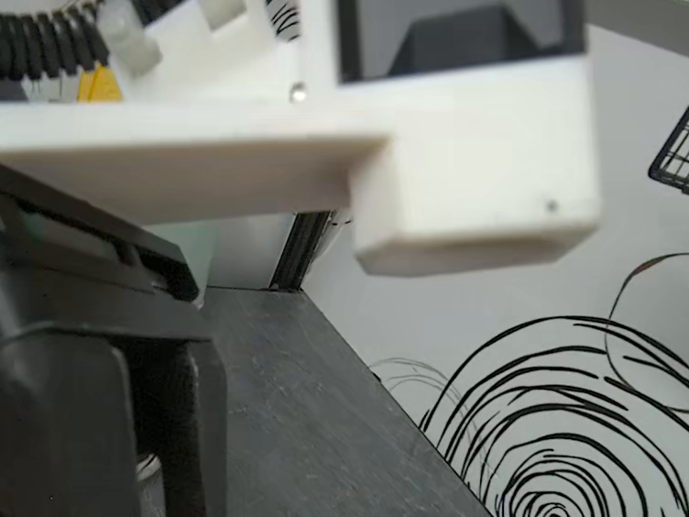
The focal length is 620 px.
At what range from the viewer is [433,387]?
69.6 cm

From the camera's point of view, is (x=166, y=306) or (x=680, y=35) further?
(x=680, y=35)

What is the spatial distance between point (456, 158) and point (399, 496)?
19.77 inches

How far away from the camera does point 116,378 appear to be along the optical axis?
81 mm

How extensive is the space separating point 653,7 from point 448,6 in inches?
22.12

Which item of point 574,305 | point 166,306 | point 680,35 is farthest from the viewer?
point 574,305

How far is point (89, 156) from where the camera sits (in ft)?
0.291

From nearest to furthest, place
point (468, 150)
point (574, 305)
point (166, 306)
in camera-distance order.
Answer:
1. point (468, 150)
2. point (166, 306)
3. point (574, 305)

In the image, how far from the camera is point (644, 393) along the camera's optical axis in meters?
0.553

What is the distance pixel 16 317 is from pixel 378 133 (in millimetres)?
52

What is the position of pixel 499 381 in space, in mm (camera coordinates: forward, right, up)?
(647, 149, -119)

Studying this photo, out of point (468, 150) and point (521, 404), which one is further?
point (521, 404)

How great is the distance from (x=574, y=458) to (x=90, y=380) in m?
0.579

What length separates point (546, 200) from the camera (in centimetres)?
8.7

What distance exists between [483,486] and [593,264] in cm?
22.4

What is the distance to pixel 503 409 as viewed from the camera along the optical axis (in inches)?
25.08

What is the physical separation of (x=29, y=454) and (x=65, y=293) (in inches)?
0.80

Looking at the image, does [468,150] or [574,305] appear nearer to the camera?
[468,150]

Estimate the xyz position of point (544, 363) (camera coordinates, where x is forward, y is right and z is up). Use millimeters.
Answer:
(617, 181, -96)

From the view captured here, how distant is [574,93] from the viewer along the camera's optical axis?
0.085 meters

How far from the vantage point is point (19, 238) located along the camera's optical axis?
0.245 ft

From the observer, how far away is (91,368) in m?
0.077

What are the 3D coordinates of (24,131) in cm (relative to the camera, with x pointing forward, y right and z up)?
(8.5, -4.7, 1.7)
